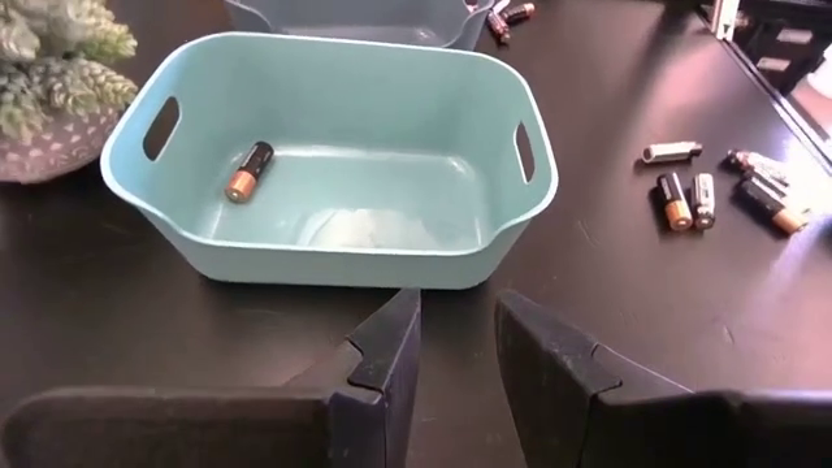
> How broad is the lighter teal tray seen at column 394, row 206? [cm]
14.1 centimeters
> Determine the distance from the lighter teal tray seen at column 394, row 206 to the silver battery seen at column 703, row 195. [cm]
22.6 centimeters
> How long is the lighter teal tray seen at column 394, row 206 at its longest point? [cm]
19.8 centimeters
